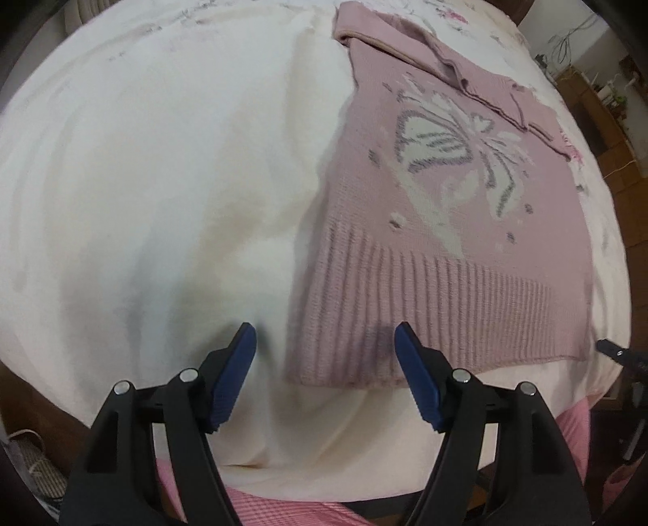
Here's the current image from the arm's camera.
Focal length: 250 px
Does the gap between the lens and the white bedspread at (162, 162) exceed 7 centimetres? Answer yes or no.
Yes.
If I'm looking through this camera, how far away is the spot at (465, 246)? Use cm.
16.0 centimetres.
The spot at (285, 334): less than 5.2 centimetres from camera? Answer yes or no.
No.
Who is nearer to the camera, the spot at (316, 88) or the spot at (242, 105)?
The spot at (242, 105).
